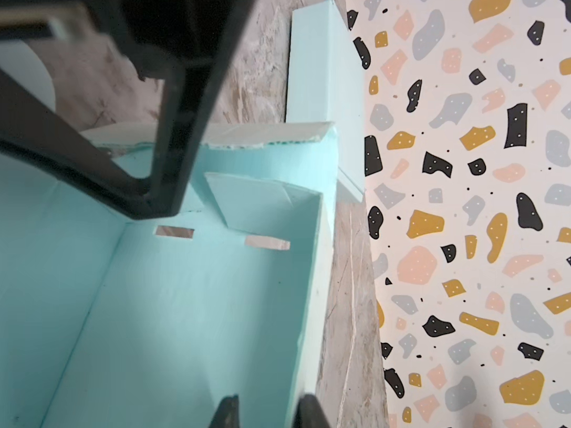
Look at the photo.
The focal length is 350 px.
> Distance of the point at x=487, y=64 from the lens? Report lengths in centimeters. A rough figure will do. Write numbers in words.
forty-nine centimetres
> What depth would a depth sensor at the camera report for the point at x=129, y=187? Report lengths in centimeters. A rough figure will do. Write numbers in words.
nine centimetres
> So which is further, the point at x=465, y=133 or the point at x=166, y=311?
the point at x=465, y=133
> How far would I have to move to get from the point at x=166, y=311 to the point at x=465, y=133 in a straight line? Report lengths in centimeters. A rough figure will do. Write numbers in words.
fifty centimetres
